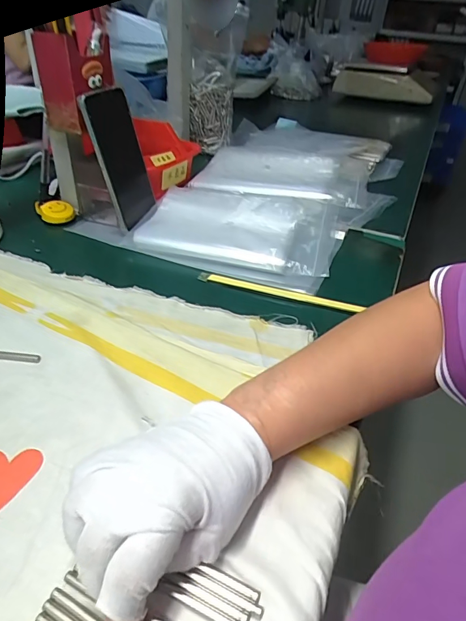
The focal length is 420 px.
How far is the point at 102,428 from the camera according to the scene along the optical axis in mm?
304

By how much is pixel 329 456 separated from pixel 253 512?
0.069 meters

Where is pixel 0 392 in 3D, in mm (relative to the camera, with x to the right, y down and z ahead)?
(-181, 64, 329)

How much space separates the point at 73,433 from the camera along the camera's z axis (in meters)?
0.302

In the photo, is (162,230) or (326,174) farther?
(326,174)

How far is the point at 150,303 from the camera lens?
1.414 feet

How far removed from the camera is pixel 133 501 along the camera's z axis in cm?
20.6

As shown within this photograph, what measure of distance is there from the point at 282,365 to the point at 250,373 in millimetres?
70

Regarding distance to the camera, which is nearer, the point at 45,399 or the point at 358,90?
the point at 45,399

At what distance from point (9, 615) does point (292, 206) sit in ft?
1.644

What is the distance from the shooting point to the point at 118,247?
0.519m

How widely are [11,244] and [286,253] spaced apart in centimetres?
33.3

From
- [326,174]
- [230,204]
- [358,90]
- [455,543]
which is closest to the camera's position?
[455,543]

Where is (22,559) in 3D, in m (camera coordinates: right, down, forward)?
(-0.117, 0.139, 0.236)

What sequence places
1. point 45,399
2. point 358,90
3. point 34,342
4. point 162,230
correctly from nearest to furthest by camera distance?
point 45,399 → point 34,342 → point 162,230 → point 358,90

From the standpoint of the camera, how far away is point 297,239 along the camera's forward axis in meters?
0.512

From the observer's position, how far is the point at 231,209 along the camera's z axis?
564 mm

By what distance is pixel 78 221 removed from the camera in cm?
56.1

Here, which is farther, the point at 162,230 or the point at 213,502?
the point at 162,230

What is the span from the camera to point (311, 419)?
0.913 ft

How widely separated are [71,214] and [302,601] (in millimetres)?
512

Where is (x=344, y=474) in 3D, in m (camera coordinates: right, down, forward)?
(0.077, 0.113, 0.290)
